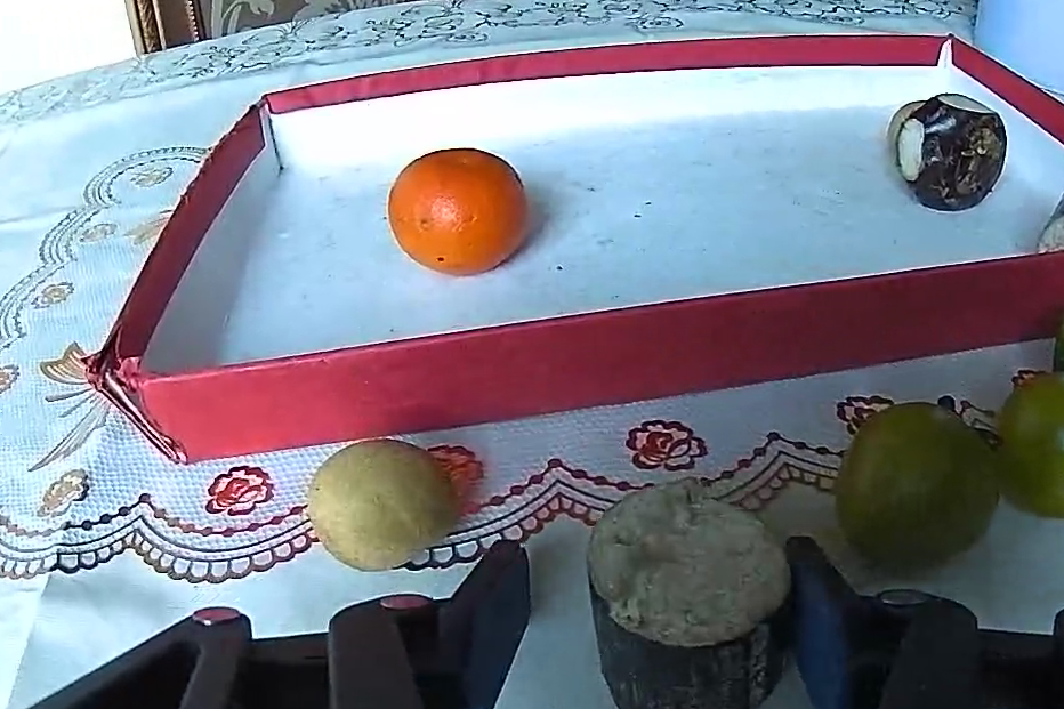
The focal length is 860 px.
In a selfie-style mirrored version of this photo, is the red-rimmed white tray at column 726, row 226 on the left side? yes
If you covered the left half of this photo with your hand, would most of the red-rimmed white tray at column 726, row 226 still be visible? yes
